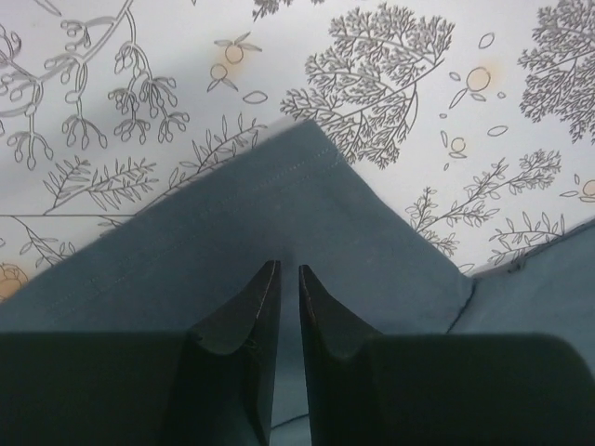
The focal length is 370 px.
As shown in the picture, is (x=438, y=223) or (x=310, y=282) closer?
(x=310, y=282)

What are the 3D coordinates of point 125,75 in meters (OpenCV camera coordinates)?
(-0.064, -0.058, 0.139)

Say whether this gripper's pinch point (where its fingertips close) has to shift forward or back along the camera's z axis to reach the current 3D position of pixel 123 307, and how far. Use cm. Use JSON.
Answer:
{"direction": "forward", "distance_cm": 2.2}

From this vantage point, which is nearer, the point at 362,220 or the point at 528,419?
the point at 528,419

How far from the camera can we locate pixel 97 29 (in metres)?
0.134

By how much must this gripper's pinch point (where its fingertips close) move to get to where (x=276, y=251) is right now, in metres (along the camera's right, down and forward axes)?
(-0.005, -0.007, 0.015)

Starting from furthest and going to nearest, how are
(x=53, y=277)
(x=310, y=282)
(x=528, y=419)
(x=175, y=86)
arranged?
(x=53, y=277) > (x=175, y=86) > (x=310, y=282) > (x=528, y=419)

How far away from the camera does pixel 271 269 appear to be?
13.5cm

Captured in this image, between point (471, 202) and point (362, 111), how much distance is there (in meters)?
0.063

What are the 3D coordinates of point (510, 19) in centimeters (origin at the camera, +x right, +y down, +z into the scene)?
(8.2, -7.7, 13.4)

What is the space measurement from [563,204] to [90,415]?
0.621ft

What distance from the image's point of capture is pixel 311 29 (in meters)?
0.134

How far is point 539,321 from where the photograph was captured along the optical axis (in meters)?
0.178

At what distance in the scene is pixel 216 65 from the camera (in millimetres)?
138

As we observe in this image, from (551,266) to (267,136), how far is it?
0.144 meters

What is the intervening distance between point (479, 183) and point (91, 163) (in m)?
0.164

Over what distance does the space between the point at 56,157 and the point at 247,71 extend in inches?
3.43

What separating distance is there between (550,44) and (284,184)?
0.376 ft

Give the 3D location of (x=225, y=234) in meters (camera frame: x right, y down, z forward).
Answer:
(-0.029, 0.004, 0.162)

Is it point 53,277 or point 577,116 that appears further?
point 53,277

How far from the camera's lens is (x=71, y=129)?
0.146 m

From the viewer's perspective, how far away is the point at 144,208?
6.19 inches

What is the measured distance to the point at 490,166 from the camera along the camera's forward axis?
15.2cm

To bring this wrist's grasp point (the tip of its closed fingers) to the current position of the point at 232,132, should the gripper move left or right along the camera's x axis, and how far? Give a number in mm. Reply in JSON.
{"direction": "left", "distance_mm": 22}

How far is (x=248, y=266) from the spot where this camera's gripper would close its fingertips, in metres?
0.025

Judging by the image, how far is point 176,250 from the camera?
164 mm

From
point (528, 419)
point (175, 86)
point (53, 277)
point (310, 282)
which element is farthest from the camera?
point (53, 277)
